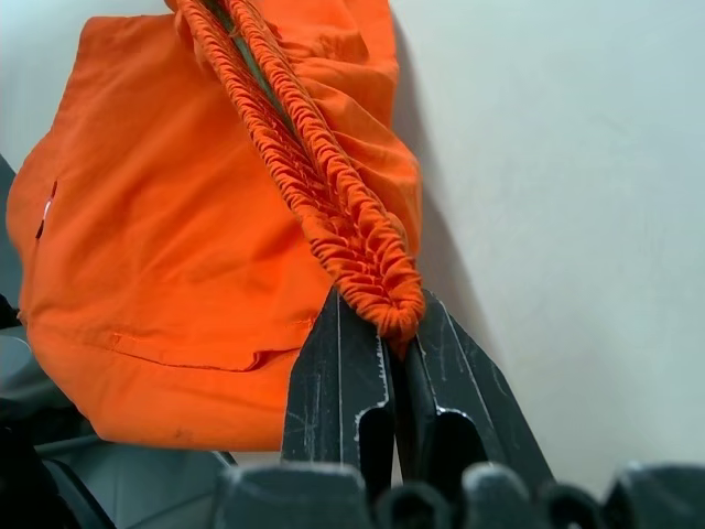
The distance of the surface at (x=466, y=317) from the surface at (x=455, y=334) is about one hundred forty millimetres.
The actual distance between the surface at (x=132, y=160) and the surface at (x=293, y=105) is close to one hundred fifty-one millimetres.
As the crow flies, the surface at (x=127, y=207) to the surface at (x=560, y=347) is two hundred eleven millimetres.
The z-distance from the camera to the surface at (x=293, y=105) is ninety-eight millimetres.
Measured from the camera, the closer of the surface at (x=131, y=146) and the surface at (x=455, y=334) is the surface at (x=455, y=334).
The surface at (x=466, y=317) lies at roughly two hundred three millimetres from the camera.
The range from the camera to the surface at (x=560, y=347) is one hundred ninety-one millimetres.
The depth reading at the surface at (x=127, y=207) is two hundred eight millimetres.
